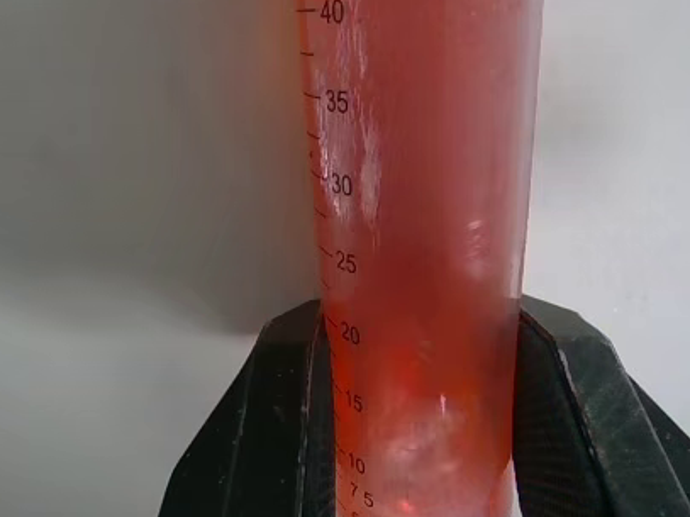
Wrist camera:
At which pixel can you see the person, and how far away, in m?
I can't answer that: there isn't a person in the photo.
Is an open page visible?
No.
Point to the tube.
(422,194)
